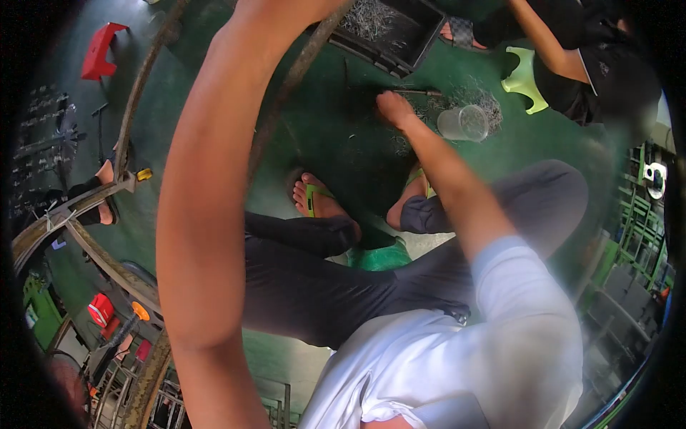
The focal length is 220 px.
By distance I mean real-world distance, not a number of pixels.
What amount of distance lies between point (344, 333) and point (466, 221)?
277mm

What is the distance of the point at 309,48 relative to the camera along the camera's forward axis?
37.0cm

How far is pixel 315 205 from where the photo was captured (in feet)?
1.953

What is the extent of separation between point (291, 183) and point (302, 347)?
787 mm

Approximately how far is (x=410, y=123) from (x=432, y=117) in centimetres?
21.3

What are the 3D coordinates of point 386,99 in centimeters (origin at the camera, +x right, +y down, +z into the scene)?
(9.6, -27.2, 47.5)

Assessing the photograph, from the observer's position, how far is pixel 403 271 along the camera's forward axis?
1.477 feet

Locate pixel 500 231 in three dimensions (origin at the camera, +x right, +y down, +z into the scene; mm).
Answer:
(192, 24, 224)

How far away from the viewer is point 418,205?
568mm

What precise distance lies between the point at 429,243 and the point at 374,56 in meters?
0.642

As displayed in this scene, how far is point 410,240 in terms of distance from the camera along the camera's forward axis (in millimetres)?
730

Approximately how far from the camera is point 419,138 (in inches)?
16.12

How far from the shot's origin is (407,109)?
18.30 inches

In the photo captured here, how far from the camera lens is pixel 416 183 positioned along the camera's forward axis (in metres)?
0.605

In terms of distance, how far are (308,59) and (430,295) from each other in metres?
0.559

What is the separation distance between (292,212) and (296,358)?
0.776 metres

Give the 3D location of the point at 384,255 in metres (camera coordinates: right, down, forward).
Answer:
(0.106, 0.120, 0.606)

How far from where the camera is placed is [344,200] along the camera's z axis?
630 mm
